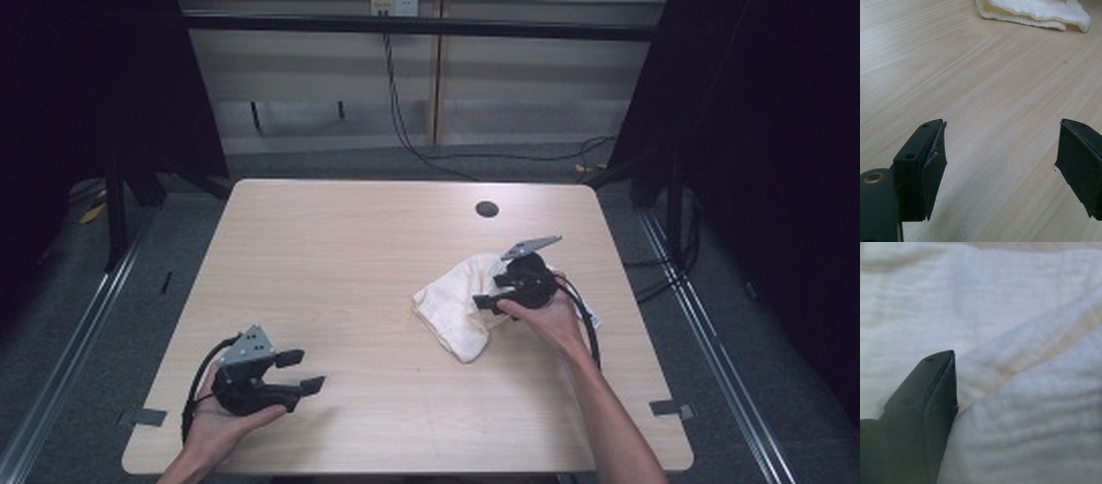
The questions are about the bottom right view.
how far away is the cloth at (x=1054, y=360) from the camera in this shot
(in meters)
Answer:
0.122 m
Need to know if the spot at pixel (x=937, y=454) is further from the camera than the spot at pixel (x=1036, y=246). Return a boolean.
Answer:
false
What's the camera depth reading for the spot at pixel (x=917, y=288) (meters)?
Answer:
0.179 m
